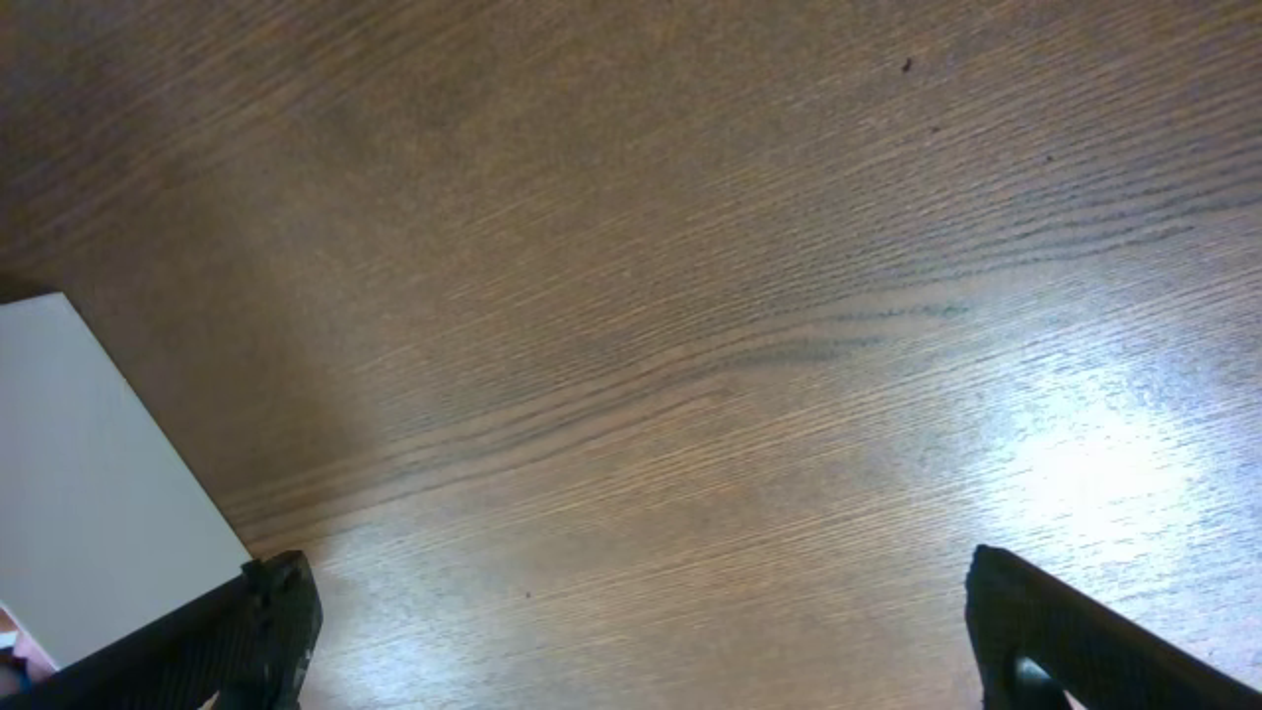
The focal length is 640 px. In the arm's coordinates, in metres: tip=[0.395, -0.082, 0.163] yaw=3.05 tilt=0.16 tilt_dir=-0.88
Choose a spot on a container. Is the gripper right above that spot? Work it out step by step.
Container: pixel (79, 474)
Spot straight below the gripper: (677, 308)
Gap right in the image ≈ -0.250 m
Gap up in the image ≈ -0.072 m
Image right, in the arm's axes = (cos(yaw), sin(yaw)) = (cos(3.05), sin(3.05)) = (-0.996, 0.091)
Image up, in the arm's axes = (-sin(yaw), cos(yaw)) = (-0.091, -0.996)
Move = gap right · image right + gap up · image up = -0.250 · (-0.996, 0.091) + (-0.072) · (-0.091, -0.996) = (0.256, 0.049) m
New position = tip + move = (0.395, -0.082) + (0.256, 0.049) = (0.651, -0.033) m
Distance to move = √(0.256² + 0.049²) = 0.261 m
Lined up (within 0.02 m)? 0.261 ≥ 0.02, so no
